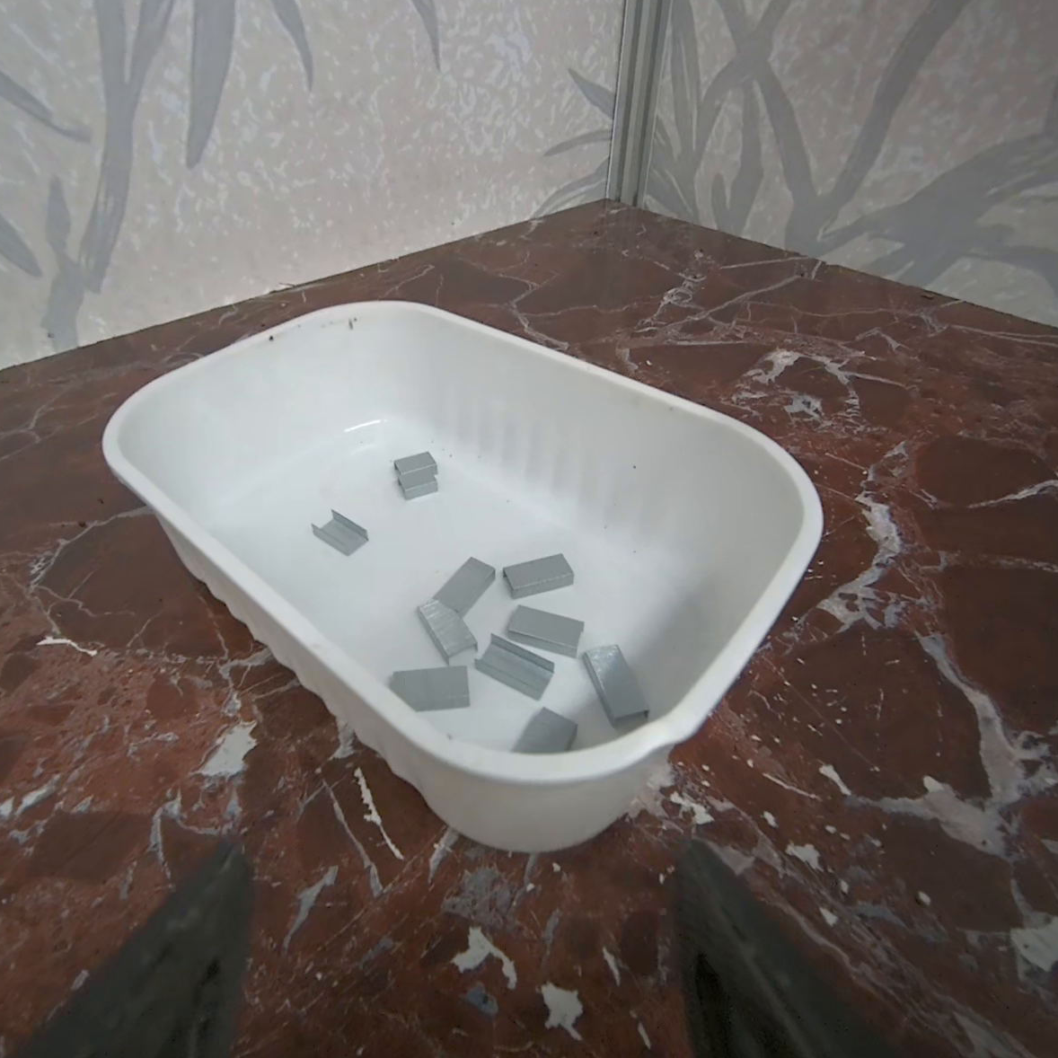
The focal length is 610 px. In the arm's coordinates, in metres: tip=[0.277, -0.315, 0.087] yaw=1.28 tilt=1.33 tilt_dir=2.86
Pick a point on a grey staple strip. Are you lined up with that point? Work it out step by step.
Grey staple strip: at (507, 663)
Spot straight below the gripper: (476, 1033)
Error right in the image ≈ 0.015 m
Error up in the image ≈ 0.100 m
Image right, in the arm's axes = (cos(yaw), sin(yaw)) = (cos(1.28), sin(1.28)) = (0.287, 0.958)
Image up, in the arm's axes = (-sin(yaw), cos(yaw)) = (-0.958, 0.287)
Move = error right × image right + error up × image up = 0.015 × (0.287, 0.958) + 0.100 × (-0.958, 0.287) = (-0.091, 0.043) m
Goal = tip + move = (0.277, -0.315) + (-0.091, 0.043) = (0.186, -0.272) m
Length of the move = √((-0.091)² + 0.043²) = 0.101 m
Lined up (within 0.02 m)? 0.101 ≥ 0.02, so no
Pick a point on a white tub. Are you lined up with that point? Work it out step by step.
White tub: at (592, 469)
Spot straight below the gripper: (476, 1033)
Error right in the image ≈ 0.058 m
Error up in the image ≈ 0.182 m
Image right, in the arm's axes = (cos(yaw), sin(yaw)) = (cos(1.28), sin(1.28)) = (0.287, 0.958)
Image up, in the arm's axes = (-sin(yaw), cos(yaw)) = (-0.958, 0.287)
Move = error right × image right + error up × image up = 0.058 × (0.287, 0.958) + 0.182 × (-0.958, 0.287) = (-0.158, 0.108) m
Goal = tip + move = (0.277, -0.315) + (-0.158, 0.108) = (0.119, -0.207) m
Length of the move = √((-0.158)² + 0.108²) = 0.191 m
Lined up (within 0.02 m)? 0.191 ≥ 0.02, so no
